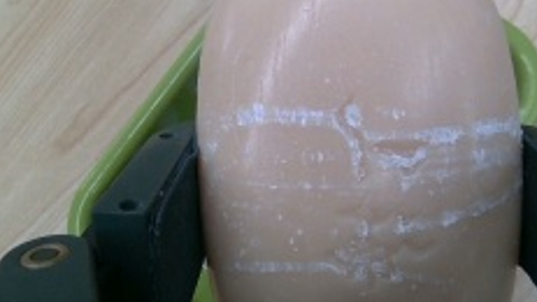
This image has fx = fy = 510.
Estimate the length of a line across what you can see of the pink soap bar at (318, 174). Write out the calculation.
Real size ≈ 5.0 cm
Opposite edges: (200, 183), (522, 161)
Size in pixels = √((522 − 200)² + (183 − 161)²) = 323 px
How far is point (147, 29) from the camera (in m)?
0.191
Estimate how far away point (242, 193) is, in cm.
7.3
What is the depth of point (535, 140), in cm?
8.4
